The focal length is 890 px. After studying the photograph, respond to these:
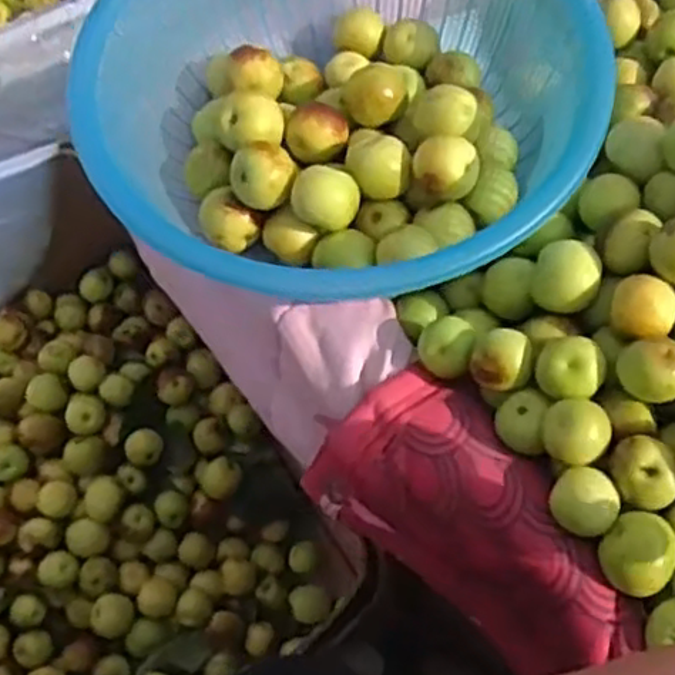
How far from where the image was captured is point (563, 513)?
1.333ft

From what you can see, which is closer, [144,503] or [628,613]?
[628,613]

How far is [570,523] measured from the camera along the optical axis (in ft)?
1.327

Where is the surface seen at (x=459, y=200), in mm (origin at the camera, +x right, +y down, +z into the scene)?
(67, -75, 486)

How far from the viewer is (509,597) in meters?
0.437

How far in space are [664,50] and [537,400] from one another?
0.813 ft

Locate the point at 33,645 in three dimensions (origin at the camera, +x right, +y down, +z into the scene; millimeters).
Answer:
(-256, 260, 755)

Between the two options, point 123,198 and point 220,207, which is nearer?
point 123,198

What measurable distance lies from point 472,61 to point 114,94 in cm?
21.3

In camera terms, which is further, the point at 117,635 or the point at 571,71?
the point at 117,635

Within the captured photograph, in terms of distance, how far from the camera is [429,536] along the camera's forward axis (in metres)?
0.456

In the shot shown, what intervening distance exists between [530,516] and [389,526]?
8.6 centimetres

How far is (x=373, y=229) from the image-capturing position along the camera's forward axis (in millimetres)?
493

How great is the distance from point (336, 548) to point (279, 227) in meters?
0.396

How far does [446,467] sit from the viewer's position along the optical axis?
0.435m

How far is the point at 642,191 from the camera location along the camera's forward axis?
48.0 centimetres

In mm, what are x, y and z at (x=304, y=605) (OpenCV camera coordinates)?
(-29, 239, 785)

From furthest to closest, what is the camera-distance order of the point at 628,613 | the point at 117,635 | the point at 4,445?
the point at 4,445 → the point at 117,635 → the point at 628,613

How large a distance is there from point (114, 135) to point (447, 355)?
0.683ft

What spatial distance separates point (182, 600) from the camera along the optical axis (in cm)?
77.1

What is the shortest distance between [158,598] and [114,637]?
48 mm

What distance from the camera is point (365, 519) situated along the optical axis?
47.6 cm

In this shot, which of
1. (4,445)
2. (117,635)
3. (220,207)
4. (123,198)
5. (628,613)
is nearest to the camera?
(628,613)
